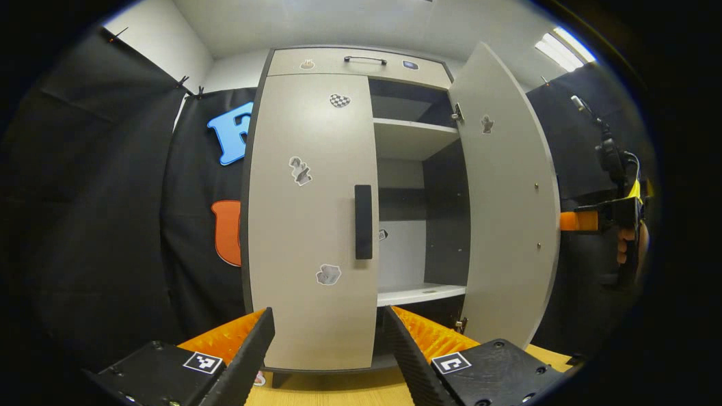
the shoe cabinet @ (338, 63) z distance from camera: 18.2 inches
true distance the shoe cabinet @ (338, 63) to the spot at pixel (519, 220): 22.6 inches
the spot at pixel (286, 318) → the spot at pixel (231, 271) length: 20.2 inches
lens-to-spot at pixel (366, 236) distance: 14.7 inches
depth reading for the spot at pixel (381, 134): 20.8 inches
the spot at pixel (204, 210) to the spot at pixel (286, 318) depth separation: 14.4 inches
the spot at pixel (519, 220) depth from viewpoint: 12.4 inches
